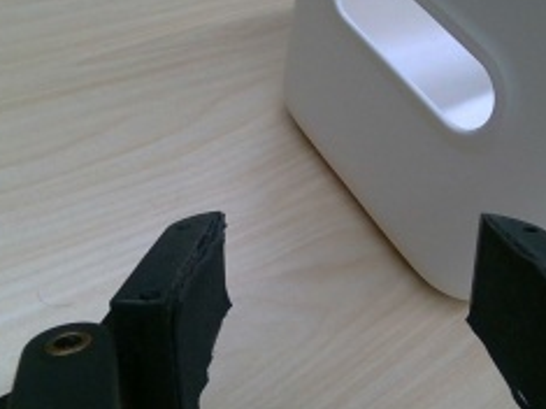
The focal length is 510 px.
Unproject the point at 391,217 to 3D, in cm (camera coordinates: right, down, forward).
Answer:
(5.4, 0.6, 22.4)

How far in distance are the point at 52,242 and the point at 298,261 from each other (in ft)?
0.351

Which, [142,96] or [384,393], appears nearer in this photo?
[384,393]

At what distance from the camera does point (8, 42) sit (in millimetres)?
290

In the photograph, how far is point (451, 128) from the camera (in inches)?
6.76

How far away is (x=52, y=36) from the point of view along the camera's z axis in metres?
0.298

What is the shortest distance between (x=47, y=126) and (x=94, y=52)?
60 mm

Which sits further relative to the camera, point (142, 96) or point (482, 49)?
point (142, 96)

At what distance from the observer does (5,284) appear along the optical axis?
20.8cm

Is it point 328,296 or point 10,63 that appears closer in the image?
point 328,296

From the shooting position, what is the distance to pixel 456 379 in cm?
20.8

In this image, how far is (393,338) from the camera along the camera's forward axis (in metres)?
0.216

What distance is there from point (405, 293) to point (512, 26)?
0.130m

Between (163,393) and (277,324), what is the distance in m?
0.146

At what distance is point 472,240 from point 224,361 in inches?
4.27

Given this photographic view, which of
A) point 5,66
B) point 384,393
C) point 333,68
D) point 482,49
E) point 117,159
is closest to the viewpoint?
point 482,49

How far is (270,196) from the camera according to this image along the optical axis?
0.252 meters

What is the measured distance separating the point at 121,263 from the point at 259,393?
0.080m

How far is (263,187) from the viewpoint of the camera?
25.5 cm

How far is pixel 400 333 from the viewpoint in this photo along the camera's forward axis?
21.8 centimetres

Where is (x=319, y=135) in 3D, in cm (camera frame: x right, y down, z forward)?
(2.4, -3.4, 25.3)

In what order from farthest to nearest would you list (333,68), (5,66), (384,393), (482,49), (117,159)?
(5,66)
(117,159)
(333,68)
(384,393)
(482,49)

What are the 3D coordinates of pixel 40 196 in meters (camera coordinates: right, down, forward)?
(-0.104, -0.003, 0.234)
